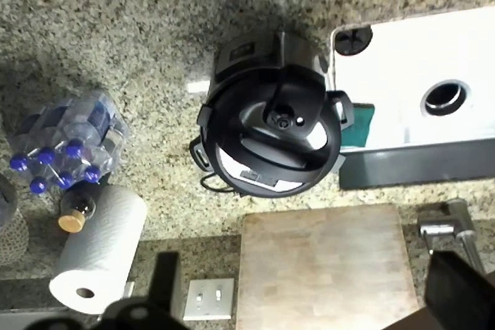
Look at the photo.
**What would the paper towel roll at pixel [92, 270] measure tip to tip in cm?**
Around 32.4 cm.

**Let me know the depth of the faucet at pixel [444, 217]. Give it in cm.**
Around 107.6 cm.

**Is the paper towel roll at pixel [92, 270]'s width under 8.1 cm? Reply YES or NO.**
NO.

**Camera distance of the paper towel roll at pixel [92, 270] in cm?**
Around 98.7 cm.

